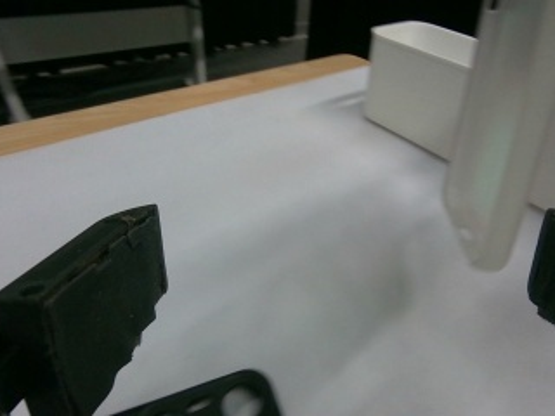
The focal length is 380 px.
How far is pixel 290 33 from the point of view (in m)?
2.549

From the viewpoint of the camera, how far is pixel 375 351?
0.209m

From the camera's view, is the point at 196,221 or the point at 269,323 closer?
the point at 269,323

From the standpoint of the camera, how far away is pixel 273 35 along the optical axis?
2.483 meters

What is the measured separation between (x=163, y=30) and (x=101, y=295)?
1.816 meters

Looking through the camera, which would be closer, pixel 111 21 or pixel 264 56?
pixel 111 21

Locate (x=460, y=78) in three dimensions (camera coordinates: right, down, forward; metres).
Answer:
(0.162, -0.115, 0.319)

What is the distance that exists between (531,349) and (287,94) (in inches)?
14.59

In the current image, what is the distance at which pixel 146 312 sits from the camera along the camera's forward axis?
8.1 centimetres

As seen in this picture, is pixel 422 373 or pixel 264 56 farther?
pixel 264 56

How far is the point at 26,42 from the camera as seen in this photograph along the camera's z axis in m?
1.412

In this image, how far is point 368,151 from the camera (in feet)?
1.235

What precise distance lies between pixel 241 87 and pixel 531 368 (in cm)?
45.2

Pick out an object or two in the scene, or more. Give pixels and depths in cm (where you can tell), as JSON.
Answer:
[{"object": "case", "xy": [503, 130]}, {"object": "white bin", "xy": [413, 104], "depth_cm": 36.8}]

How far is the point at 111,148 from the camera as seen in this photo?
0.356 m

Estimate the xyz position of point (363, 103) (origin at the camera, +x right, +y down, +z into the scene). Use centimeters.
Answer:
(10.9, -13.2, 46.6)

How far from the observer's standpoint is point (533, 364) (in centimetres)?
20.5

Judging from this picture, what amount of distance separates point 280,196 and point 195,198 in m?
0.068
